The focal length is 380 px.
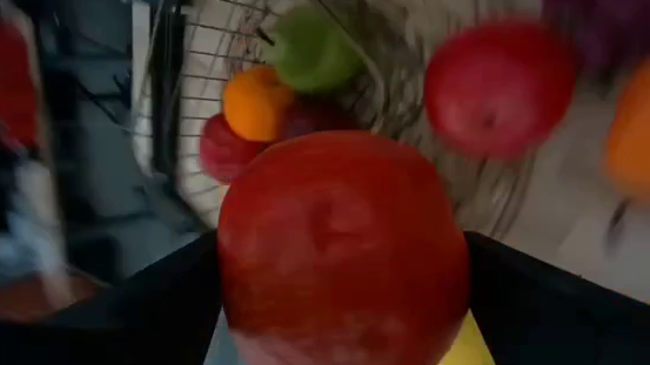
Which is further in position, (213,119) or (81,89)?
(81,89)

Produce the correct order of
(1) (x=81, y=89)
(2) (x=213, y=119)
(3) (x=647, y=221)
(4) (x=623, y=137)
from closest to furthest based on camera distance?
(4) (x=623, y=137), (3) (x=647, y=221), (2) (x=213, y=119), (1) (x=81, y=89)

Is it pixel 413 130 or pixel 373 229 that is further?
pixel 413 130

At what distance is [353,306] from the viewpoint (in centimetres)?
7.9

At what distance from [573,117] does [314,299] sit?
0.780ft

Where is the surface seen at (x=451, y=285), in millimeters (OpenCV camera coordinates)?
(28, 23, 86)

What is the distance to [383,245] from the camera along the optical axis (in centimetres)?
7.9

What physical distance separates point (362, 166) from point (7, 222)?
4.410 metres

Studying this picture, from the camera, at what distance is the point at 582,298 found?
6.7cm

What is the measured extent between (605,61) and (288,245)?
201 mm

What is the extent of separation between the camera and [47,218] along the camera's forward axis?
2.027 meters

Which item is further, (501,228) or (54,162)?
(54,162)

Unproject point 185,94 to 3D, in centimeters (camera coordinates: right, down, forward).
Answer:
(-21.5, -13.5, 57.8)

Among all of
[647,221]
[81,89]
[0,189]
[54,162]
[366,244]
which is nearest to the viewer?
[366,244]

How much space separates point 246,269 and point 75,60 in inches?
110.22

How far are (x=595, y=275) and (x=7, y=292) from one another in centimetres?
462.8

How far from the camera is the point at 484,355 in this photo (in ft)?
0.867

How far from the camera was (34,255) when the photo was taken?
2.258 meters

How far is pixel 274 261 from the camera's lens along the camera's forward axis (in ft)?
0.263

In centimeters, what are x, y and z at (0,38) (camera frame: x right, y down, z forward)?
(-136.3, -60.8, 155.0)

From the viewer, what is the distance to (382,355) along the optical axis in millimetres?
81

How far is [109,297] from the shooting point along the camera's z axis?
6.5 centimetres

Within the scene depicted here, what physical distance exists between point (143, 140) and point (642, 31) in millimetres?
714
